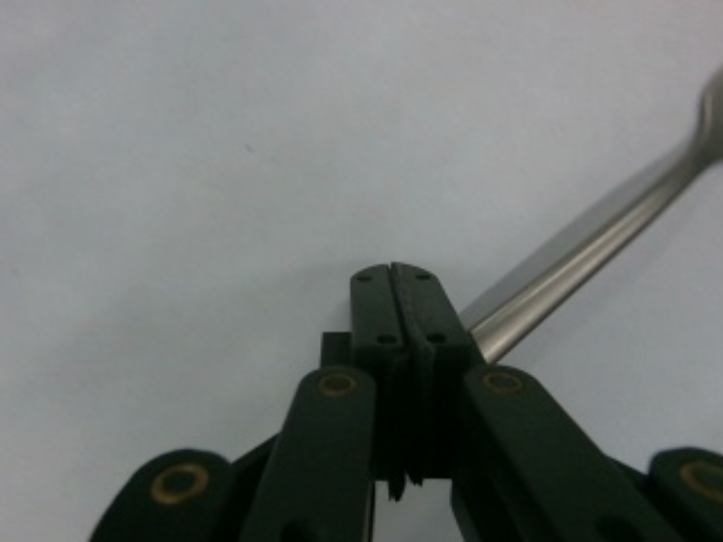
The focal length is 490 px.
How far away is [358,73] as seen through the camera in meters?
0.108

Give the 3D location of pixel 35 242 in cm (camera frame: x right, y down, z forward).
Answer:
(-7.2, -0.6, 10.6)

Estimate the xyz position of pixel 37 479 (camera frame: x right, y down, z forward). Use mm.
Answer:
(-73, 47, 108)

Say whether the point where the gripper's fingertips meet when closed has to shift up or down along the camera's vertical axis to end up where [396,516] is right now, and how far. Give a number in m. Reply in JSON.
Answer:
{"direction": "down", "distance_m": 0.045}

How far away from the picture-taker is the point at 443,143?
0.359 ft

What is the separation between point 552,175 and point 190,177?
0.264 feet

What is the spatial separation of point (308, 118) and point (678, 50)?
0.084m

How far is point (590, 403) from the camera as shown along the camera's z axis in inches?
4.48

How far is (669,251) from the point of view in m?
0.113

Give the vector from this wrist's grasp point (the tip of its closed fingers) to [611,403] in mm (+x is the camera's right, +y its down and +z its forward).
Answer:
(51, 23, 0)

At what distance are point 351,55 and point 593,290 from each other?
2.98 inches

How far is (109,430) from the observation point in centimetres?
10.8

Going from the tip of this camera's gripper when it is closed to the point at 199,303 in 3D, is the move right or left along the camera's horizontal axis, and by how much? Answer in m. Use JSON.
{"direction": "left", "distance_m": 0.043}

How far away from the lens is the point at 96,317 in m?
0.107

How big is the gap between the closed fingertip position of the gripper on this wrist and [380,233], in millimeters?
17

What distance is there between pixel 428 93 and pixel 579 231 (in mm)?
46

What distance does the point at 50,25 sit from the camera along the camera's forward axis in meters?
0.104

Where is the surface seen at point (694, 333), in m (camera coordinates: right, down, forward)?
(0.077, 0.014, 0.114)

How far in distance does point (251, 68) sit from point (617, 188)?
8.6 centimetres

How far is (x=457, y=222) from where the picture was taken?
11.0 cm

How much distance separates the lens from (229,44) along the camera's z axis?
106mm

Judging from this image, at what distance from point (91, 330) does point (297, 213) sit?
5.3 cm
